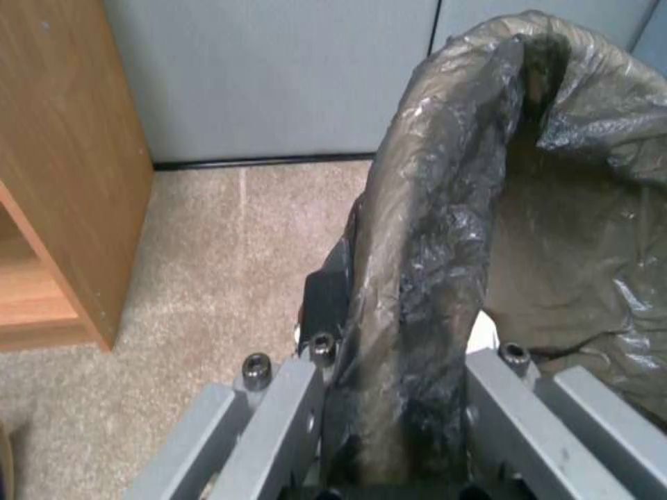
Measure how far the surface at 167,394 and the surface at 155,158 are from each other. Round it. Straight line: 39 centimeters.
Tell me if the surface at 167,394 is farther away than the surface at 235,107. No
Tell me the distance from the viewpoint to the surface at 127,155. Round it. I'd say 60 centimeters.
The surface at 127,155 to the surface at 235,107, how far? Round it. Somewhere around 20 centimeters.
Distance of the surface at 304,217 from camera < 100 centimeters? Yes
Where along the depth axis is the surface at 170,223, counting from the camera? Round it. I'd say 66 centimeters.
